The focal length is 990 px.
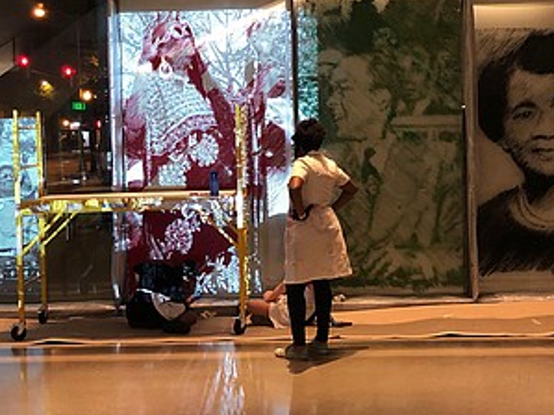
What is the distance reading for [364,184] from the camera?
855 centimetres

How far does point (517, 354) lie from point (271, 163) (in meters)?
2.84

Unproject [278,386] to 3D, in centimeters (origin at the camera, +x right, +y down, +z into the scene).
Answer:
(1, 109, 611)

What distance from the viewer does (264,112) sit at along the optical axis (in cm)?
856

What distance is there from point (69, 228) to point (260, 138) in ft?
6.18

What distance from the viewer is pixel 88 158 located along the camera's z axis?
863 centimetres

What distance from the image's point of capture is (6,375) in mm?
6588

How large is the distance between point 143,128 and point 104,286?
144 centimetres

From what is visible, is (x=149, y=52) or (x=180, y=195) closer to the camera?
(x=180, y=195)

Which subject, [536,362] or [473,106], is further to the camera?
[473,106]

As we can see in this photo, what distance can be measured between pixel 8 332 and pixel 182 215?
1777 millimetres

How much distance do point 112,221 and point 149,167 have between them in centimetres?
58

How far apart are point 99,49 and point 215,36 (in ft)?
3.39

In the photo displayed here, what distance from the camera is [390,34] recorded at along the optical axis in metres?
8.49

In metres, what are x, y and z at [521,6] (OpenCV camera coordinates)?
(2.12, -1.74, 8.43)

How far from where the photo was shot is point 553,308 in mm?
8179

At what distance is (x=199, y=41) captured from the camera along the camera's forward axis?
859 centimetres

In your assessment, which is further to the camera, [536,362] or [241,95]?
[241,95]

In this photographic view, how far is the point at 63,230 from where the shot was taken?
8776 mm

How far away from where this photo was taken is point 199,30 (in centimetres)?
858

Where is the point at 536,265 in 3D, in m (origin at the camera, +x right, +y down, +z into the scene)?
(2.25, 0.50, 8.56)
